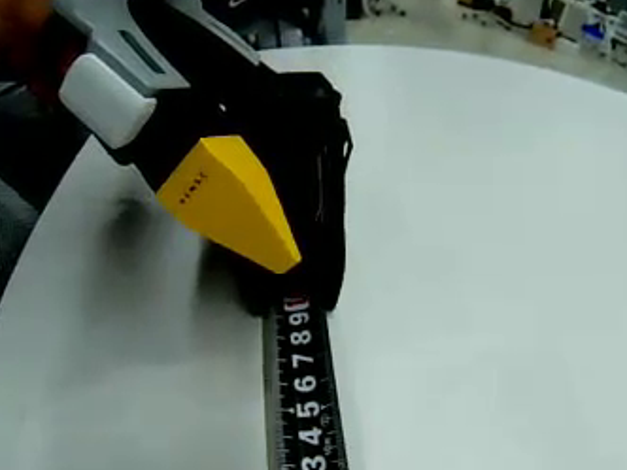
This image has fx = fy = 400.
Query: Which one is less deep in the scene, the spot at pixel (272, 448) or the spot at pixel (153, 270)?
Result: the spot at pixel (272, 448)
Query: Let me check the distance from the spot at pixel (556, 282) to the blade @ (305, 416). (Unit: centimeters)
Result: 15 cm
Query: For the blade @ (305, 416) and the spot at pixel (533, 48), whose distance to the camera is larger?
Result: the spot at pixel (533, 48)
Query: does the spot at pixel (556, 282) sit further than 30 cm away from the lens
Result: no
